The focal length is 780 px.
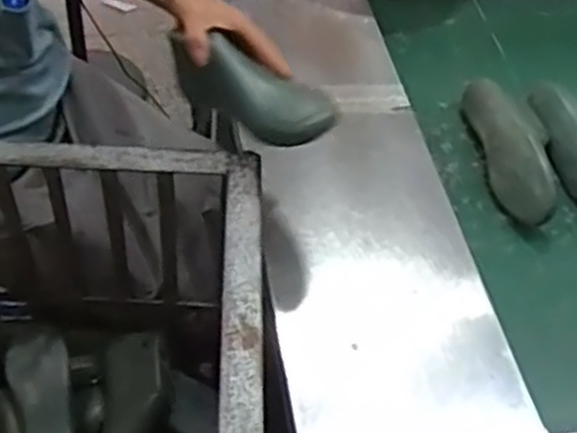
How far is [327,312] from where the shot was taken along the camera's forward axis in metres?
0.88

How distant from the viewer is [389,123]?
3.466 ft

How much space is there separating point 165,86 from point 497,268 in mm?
1486

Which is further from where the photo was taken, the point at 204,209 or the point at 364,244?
the point at 204,209

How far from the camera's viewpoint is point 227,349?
2.304ft

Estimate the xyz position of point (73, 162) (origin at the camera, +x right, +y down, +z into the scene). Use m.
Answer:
(-0.239, -0.060, 0.852)

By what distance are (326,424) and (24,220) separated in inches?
18.87

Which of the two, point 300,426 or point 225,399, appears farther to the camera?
point 300,426

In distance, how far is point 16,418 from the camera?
3.332 ft

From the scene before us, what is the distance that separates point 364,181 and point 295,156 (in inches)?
3.65

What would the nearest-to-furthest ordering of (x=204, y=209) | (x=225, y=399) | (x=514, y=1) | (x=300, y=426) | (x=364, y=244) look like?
(x=225, y=399) → (x=300, y=426) → (x=364, y=244) → (x=204, y=209) → (x=514, y=1)

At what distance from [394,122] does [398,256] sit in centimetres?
22.1

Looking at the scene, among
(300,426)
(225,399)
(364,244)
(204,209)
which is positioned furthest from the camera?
(204,209)

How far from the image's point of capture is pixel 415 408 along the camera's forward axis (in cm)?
82.3

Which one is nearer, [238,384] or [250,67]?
[238,384]

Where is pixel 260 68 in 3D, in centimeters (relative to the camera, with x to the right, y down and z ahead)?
(-3.0, -15.9, 83.8)

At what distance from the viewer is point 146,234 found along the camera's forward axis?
1.07 m

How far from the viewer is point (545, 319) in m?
0.94

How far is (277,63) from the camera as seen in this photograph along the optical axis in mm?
842

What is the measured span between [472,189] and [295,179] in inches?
9.40

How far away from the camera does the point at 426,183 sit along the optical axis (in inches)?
38.63

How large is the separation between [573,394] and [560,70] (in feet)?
2.06

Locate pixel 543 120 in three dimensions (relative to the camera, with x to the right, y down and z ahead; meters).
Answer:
(0.357, -0.135, 1.129)
